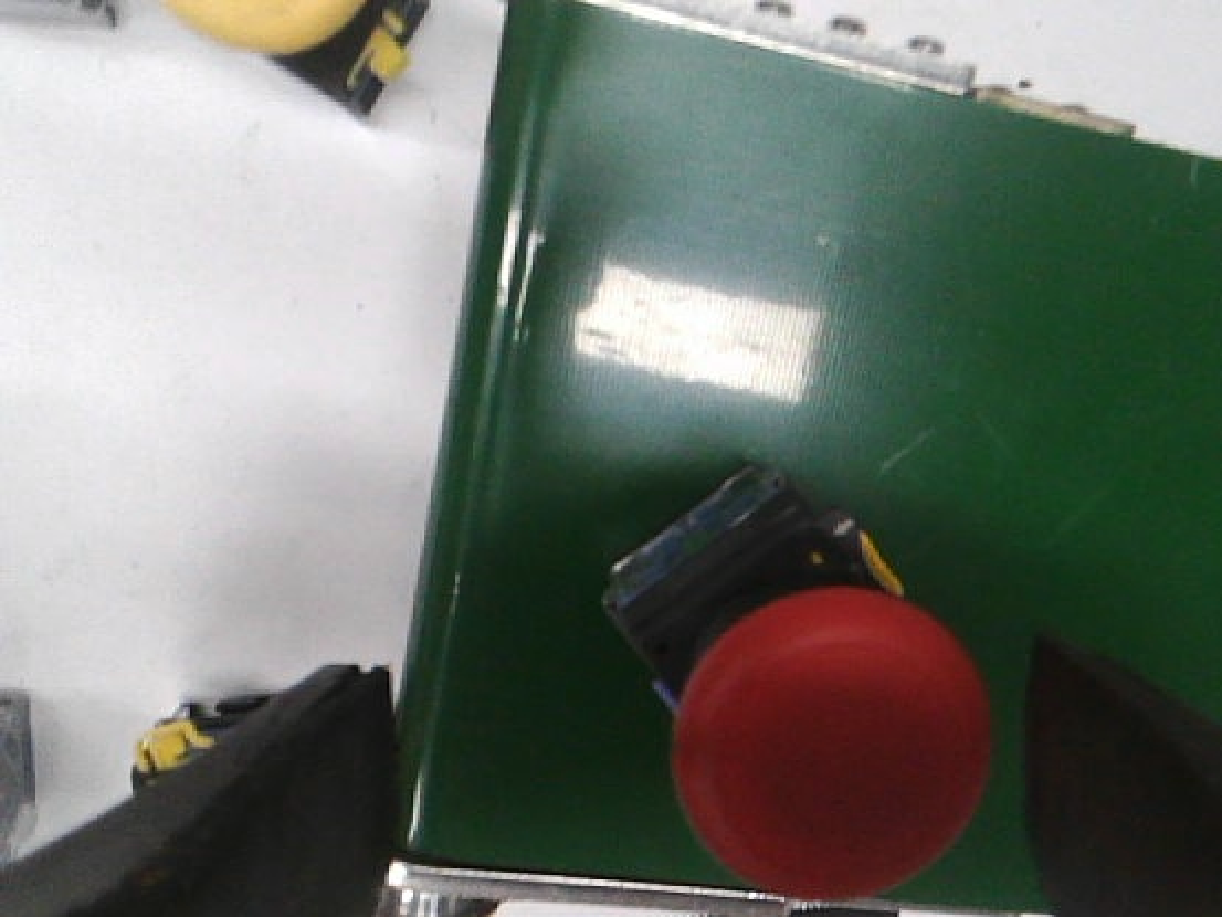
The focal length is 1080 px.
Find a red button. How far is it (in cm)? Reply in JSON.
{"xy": [831, 745], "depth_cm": 12.9}
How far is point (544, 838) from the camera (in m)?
0.201
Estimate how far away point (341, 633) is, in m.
0.258
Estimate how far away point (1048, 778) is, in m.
0.115
